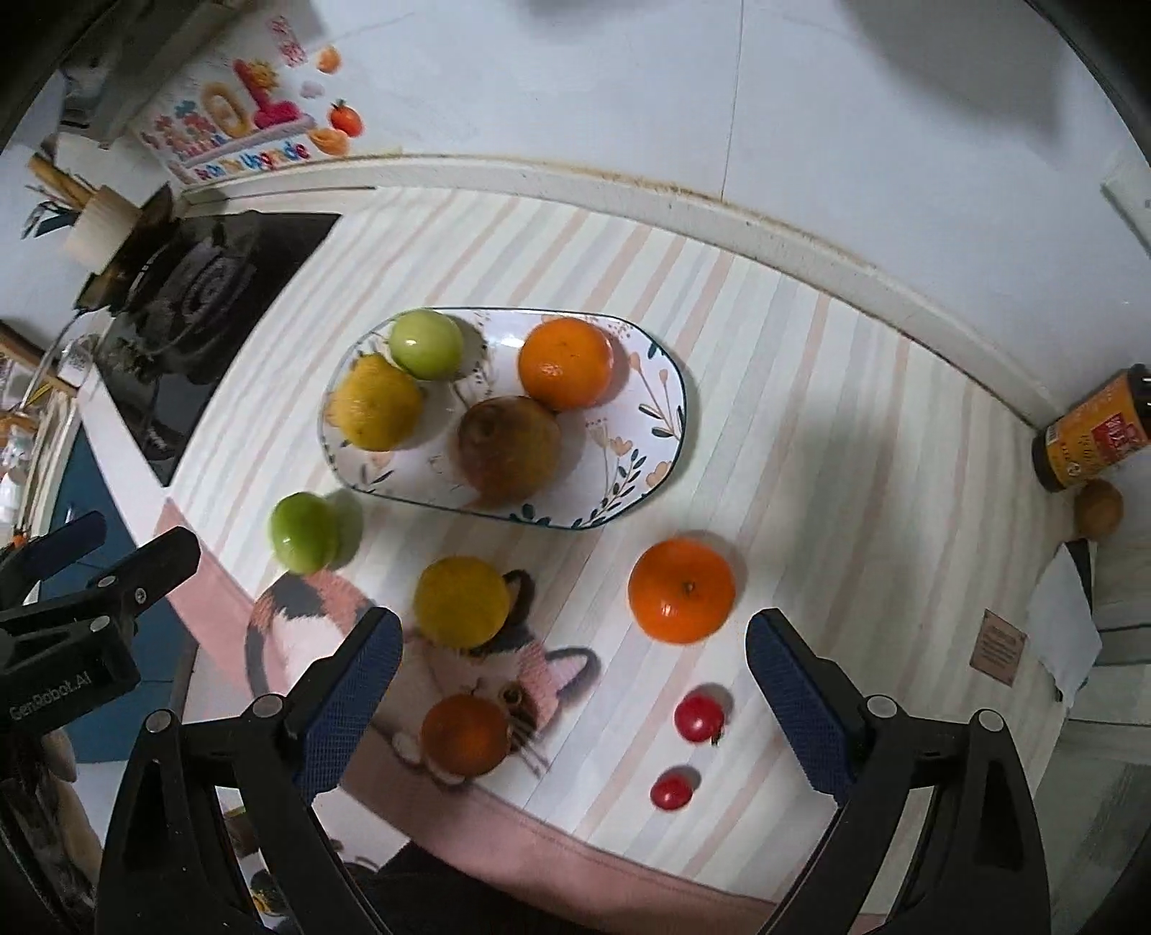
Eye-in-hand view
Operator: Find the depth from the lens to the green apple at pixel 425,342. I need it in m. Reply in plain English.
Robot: The camera sees the green apple at pixel 425,342 at a depth of 0.282 meters.
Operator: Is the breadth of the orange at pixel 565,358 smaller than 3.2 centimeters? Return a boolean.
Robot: false
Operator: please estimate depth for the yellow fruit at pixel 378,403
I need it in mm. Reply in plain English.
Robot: Relative to the camera, the yellow fruit at pixel 378,403 sits at a depth of 262 millimeters.
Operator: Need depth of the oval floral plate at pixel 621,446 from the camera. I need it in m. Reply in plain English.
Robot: The camera sees the oval floral plate at pixel 621,446 at a depth of 0.291 meters.
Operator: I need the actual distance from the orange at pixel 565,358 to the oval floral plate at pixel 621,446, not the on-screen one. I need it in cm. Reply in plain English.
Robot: Straight-line distance, the orange at pixel 565,358 to the oval floral plate at pixel 621,446: 6.9 centimeters.
